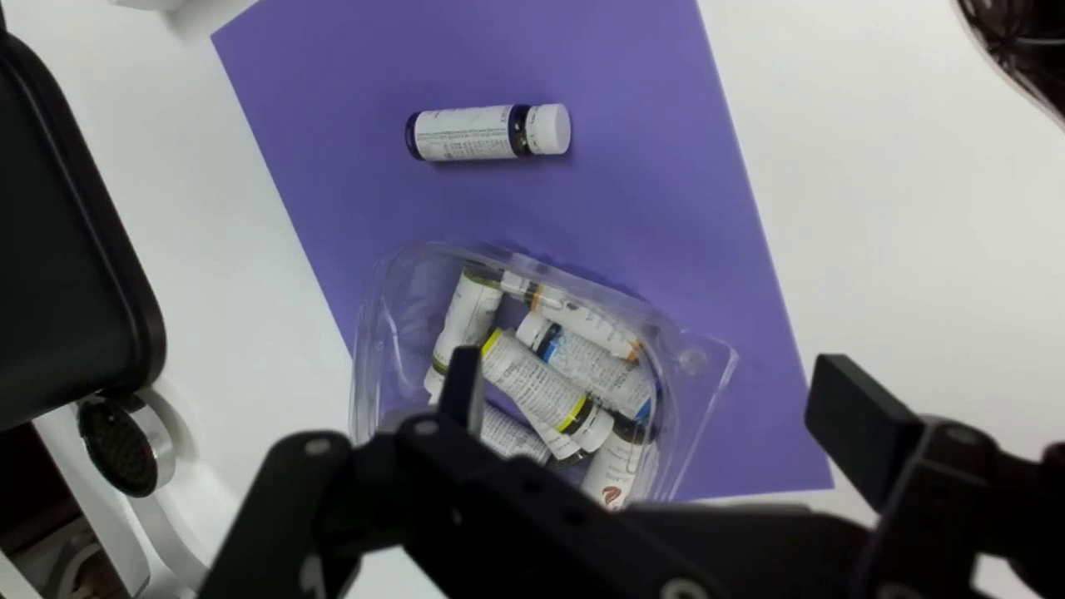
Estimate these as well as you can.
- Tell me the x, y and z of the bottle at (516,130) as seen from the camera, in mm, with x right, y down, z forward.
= (-8, -78, 274)
